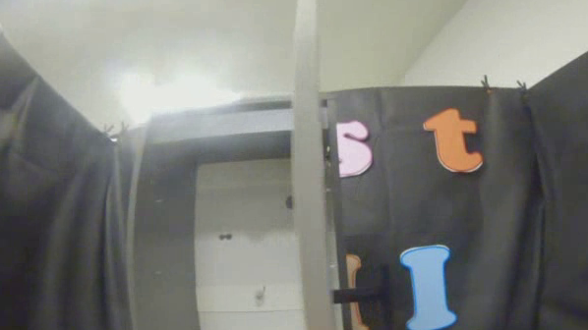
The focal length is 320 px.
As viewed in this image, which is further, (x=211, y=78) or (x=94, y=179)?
(x=211, y=78)

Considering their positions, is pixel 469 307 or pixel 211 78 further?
pixel 211 78

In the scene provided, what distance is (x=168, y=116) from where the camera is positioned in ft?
2.094

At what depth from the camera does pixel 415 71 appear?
241.3 centimetres

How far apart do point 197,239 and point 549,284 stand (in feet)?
3.541

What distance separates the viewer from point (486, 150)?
0.981 metres

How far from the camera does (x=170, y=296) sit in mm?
615

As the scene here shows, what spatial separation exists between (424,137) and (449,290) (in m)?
0.610

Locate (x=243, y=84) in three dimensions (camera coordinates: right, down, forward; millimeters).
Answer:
(-433, -762, 2572)

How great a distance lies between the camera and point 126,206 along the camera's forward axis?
3.982 feet

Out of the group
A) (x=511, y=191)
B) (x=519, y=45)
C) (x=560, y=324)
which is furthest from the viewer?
(x=519, y=45)

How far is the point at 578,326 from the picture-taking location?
0.527m

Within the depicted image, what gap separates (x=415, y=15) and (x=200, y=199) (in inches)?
77.13

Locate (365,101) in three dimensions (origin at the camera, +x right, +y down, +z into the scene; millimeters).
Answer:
(257, -284, 1195)

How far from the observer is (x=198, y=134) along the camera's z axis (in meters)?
0.617

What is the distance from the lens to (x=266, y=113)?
2.019 ft

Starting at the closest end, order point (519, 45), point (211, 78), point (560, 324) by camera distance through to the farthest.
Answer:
point (560, 324)
point (519, 45)
point (211, 78)

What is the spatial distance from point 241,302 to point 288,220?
0.895ft

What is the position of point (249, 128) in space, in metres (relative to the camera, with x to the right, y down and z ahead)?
(-0.086, -0.082, 0.608)

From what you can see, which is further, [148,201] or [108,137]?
[108,137]

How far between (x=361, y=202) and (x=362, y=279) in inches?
11.13

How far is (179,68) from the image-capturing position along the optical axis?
2.439m

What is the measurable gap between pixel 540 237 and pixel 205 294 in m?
1.045
